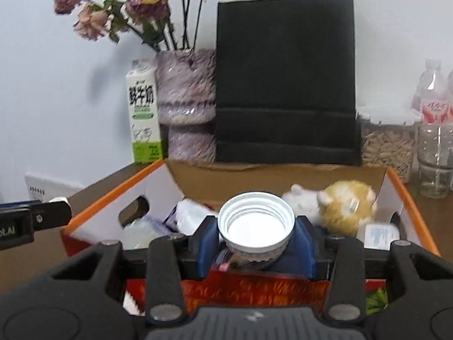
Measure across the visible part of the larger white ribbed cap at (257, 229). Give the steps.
True span ≈ 3.7 cm
Edge pixels: (255, 191), (259, 262)
Span in the image = √((259 − 255)² + (262 − 191)²) = 71 px
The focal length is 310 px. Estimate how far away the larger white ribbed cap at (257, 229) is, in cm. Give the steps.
Depth = focal length × true span / span in the image = 310 × 3.7 / 71 = 16.2 cm
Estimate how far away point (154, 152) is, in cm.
66.7
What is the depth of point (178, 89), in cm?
56.9
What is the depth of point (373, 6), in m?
0.54
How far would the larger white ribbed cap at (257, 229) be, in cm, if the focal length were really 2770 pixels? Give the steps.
Depth = focal length × true span / span in the image = 2770 × 3.7 / 71 = 144.4 cm
